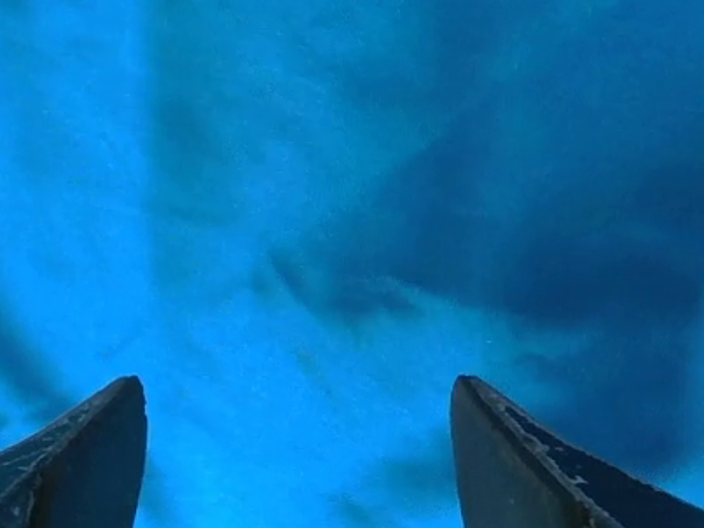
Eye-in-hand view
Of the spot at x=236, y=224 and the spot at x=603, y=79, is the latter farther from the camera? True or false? False
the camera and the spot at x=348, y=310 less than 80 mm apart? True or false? False
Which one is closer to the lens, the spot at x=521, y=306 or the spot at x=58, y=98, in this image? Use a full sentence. Between the spot at x=521, y=306 and the spot at x=58, y=98, the lens is nearest to the spot at x=521, y=306.
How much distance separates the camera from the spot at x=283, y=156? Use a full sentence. The spot at x=283, y=156 is at a depth of 163 mm.
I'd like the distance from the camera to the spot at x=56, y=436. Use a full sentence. From the lens, the spot at x=56, y=436 is about 107 mm away.
